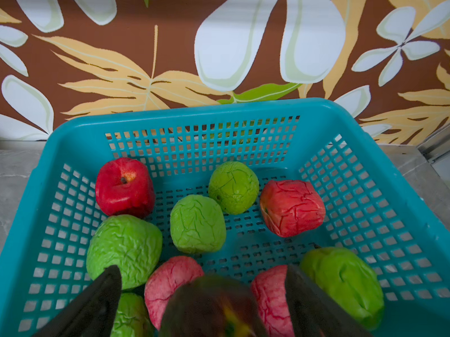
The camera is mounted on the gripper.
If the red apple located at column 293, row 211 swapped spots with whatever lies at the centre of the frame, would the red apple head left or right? left
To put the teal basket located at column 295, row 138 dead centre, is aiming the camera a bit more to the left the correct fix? no
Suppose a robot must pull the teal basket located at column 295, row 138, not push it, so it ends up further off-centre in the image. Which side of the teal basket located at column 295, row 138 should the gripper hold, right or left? right
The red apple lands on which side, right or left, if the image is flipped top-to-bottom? right
